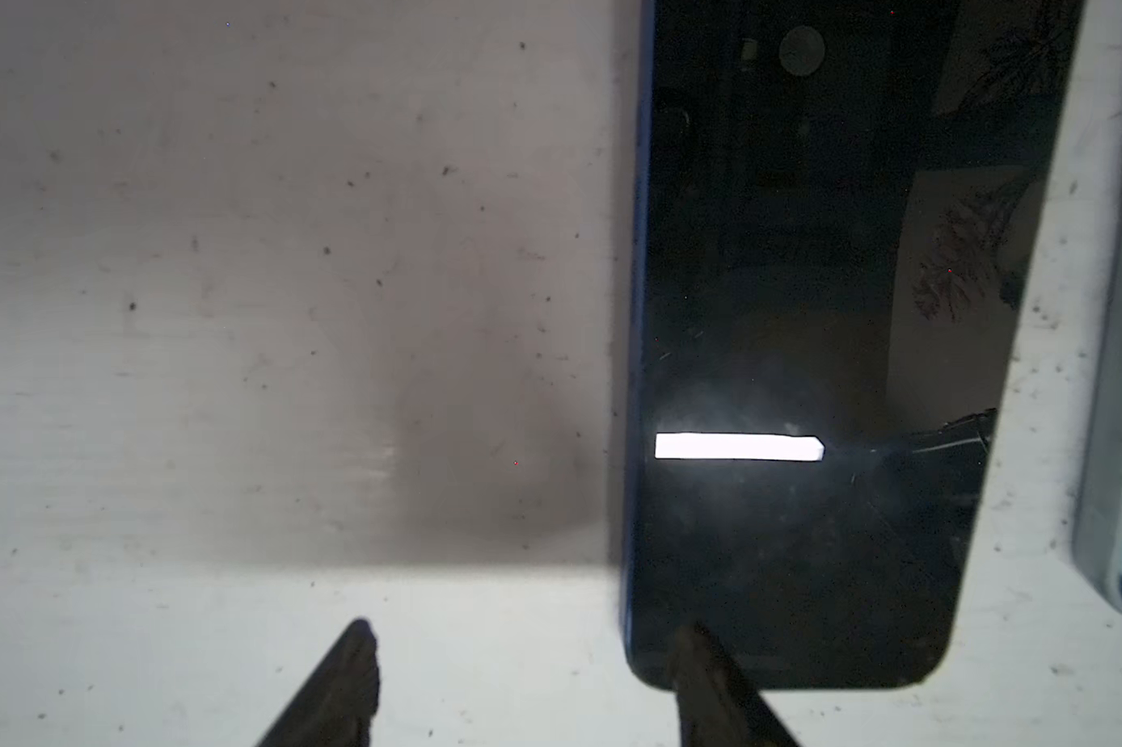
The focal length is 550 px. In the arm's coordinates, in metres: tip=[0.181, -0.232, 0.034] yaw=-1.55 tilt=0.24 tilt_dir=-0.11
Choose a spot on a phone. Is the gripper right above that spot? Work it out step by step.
Phone: at (861, 18)
Where the gripper would land: (512, 545)
Offset right in the picture ≈ 0.059 m
Offset up in the picture ≈ 0.099 m
Picture right, in the arm's axes = (cos(yaw), sin(yaw)) = (cos(-1.55), sin(-1.55)) = (0.021, -1.000)
Picture up, in the arm's axes = (-sin(yaw), cos(yaw)) = (1.000, 0.021)
Move = offset right × picture right + offset up × picture up = 0.059 × (0.021, -1.000) + 0.099 × (1.000, 0.021) = (0.100, -0.057) m
New position = tip + move = (0.181, -0.232) + (0.100, -0.057) = (0.281, -0.289) m
Length of the move = √(0.100² + (-0.057)²) = 0.115 m
Lined up (within 0.02 m)? 0.115 ≥ 0.02, so no
